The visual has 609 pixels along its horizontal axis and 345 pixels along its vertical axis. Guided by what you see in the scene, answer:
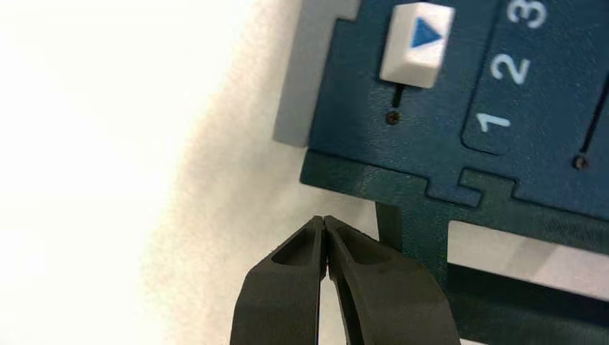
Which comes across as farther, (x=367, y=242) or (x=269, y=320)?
(x=367, y=242)

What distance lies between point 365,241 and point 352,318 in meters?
0.025

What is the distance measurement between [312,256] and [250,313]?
0.031 meters

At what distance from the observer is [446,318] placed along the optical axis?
0.227 feet

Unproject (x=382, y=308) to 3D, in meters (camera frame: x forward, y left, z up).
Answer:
(0.070, -0.018, -0.031)

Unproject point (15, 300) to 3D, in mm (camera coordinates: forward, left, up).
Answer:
(193, 180, -80)

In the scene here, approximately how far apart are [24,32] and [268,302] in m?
0.205

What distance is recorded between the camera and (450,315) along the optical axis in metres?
0.070

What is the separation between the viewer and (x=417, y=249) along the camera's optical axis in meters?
0.108

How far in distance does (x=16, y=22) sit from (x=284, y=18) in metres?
0.146

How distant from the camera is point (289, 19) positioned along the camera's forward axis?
165mm

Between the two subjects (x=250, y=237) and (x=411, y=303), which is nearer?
(x=411, y=303)

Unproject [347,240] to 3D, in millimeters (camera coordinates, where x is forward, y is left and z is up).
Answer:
(109, -15, -23)

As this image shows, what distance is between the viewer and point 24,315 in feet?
0.637

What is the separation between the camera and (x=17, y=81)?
173mm

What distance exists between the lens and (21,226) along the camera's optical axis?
186 millimetres

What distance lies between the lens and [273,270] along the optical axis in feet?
0.276

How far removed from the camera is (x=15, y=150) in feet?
0.586

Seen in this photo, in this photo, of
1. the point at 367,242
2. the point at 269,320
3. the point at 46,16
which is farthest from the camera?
the point at 46,16

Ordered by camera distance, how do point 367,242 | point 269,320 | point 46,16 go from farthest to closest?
point 46,16, point 367,242, point 269,320

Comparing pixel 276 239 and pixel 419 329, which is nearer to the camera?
pixel 419 329
